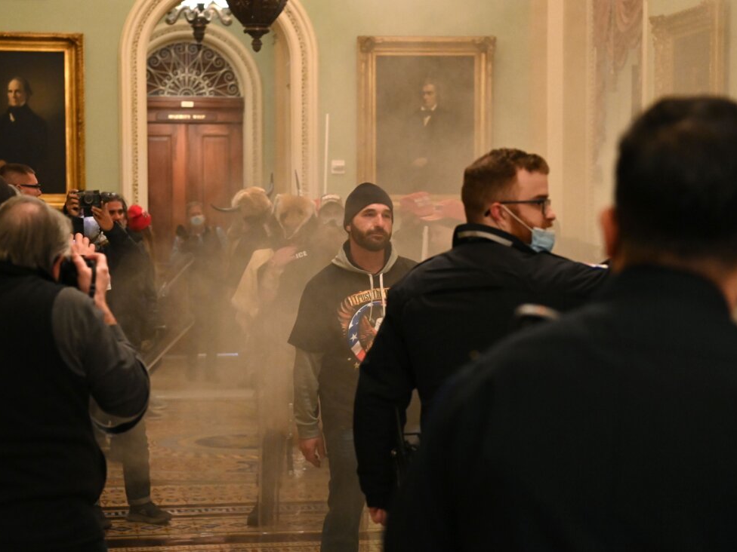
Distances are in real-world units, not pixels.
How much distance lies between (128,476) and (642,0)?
18.1 feet

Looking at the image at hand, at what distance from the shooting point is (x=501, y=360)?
1.22 meters

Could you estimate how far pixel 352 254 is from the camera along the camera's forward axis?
4325 millimetres

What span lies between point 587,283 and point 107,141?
9.50 metres

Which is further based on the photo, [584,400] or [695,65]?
[695,65]

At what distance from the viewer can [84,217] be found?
5.52 metres

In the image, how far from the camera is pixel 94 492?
2.75m

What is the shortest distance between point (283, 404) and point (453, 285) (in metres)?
3.90

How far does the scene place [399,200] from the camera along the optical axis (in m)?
11.3

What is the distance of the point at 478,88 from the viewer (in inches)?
458

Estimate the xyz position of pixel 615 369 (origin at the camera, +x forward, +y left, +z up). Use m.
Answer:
(1.17, -0.25, -0.09)

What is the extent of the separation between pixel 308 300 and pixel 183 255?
27.4 ft

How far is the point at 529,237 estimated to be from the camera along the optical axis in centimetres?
281

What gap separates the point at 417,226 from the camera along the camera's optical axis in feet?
29.2

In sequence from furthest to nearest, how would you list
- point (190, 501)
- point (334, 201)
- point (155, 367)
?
point (155, 367), point (334, 201), point (190, 501)

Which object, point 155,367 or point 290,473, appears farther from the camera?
point 155,367

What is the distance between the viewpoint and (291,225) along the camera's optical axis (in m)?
7.37

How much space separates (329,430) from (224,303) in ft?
22.4

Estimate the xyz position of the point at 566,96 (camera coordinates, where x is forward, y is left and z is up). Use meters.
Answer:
(11.03, -1.86, 1.68)

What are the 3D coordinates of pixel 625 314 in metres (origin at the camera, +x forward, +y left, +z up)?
(1.20, -0.26, -0.04)

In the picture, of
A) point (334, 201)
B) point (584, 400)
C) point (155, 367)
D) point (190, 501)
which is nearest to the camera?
point (584, 400)

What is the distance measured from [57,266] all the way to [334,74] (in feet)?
29.6

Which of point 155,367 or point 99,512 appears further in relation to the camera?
point 155,367
